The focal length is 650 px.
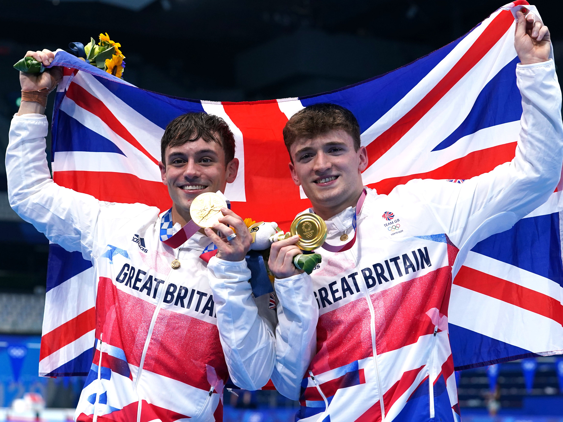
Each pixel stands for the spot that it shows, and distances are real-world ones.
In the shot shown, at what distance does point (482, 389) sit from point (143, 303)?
30.0 feet

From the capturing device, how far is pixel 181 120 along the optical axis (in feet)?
9.15

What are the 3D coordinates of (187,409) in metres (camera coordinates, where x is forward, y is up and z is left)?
(2.45, -0.75, 0.36)

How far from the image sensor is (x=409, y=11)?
11579 millimetres

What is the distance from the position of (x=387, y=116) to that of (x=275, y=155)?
614mm

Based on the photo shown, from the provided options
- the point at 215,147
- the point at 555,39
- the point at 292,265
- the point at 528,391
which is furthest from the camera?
the point at 555,39

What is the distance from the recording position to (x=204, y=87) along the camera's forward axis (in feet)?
46.1

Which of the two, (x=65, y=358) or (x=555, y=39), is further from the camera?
(x=555, y=39)

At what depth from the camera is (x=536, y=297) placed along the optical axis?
113 inches

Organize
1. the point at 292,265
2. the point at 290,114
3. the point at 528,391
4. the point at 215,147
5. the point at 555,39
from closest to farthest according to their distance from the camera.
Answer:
the point at 292,265 → the point at 215,147 → the point at 290,114 → the point at 528,391 → the point at 555,39

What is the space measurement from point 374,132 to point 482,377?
8345mm

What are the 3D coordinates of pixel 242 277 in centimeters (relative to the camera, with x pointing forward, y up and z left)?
(231, -24, 14)

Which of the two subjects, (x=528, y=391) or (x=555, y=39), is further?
(x=555, y=39)

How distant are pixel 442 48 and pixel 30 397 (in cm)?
1029

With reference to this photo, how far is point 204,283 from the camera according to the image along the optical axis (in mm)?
2573

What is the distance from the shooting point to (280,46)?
1225 cm

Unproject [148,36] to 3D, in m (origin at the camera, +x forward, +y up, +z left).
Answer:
(13.09, 3.53, 2.69)

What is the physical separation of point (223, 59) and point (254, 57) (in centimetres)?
103

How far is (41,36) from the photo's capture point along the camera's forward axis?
41.5 feet

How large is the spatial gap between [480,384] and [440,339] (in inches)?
348

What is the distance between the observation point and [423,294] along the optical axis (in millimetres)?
2445

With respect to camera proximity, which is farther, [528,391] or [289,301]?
[528,391]

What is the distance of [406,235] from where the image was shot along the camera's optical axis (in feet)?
8.24
